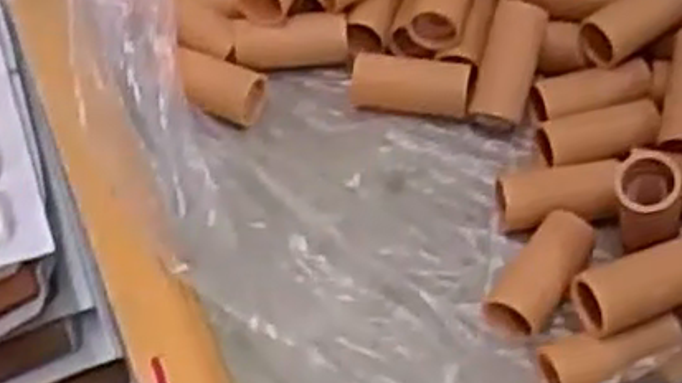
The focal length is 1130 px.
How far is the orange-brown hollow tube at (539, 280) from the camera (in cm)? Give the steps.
Endpoints: (577, 215), (503, 328)
Physical size ≈ 4.7 cm
Size in pixels = √((577 - 503)² + (328 - 215)²) = 135 px
Distance = focal length × physical size / size in pixels = 1130 × 4.7 / 135 = 39.3 cm
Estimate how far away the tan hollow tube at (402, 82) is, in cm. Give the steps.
Endpoints: (350, 79), (468, 92)
Physical size ≈ 4.6 cm
Size in pixels = √((468 - 350)² + (92 - 79)²) = 119 px
Distance = focal length × physical size / size in pixels = 1130 × 4.6 / 119 = 43.7 cm
